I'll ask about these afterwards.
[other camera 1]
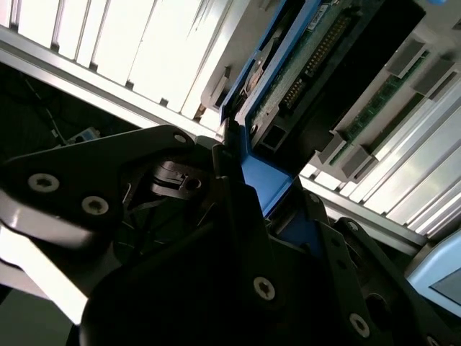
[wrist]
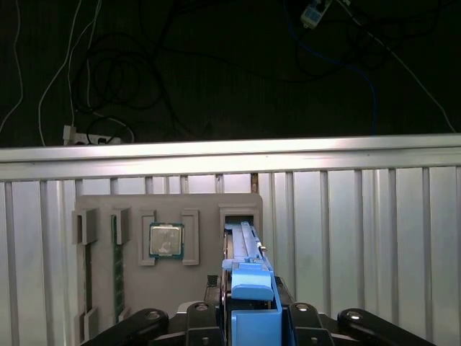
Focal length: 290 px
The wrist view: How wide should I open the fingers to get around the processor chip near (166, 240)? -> 3.6 centimetres
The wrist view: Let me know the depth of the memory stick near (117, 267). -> 29.7 centimetres
